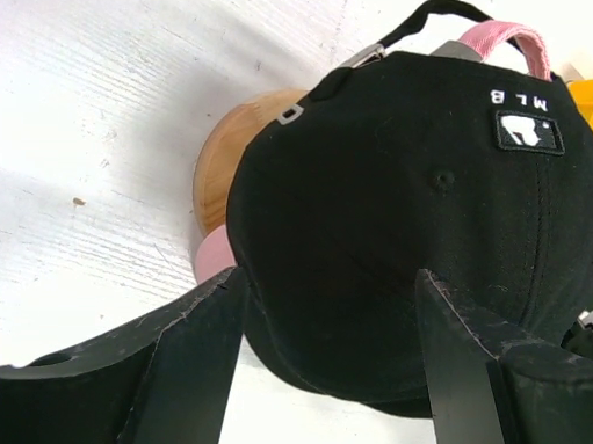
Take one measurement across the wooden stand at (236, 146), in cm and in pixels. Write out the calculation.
Real size ≈ 10.2 cm
Endpoints: (195, 214), (270, 93)
Size in pixels = sqrt((270 - 195)^2 + (214 - 93)^2) = 142 px
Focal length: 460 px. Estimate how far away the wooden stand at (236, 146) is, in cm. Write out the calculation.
Distance = focal length * real size / size in pixels = 460 * 10.2 / 142 = 33.0 cm
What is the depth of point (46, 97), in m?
0.267
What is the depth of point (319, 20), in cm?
35.2
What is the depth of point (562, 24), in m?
0.517
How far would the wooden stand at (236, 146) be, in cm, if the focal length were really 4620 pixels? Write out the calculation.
Distance = focal length * real size / size in pixels = 4620 * 10.2 / 142 = 331.9 cm
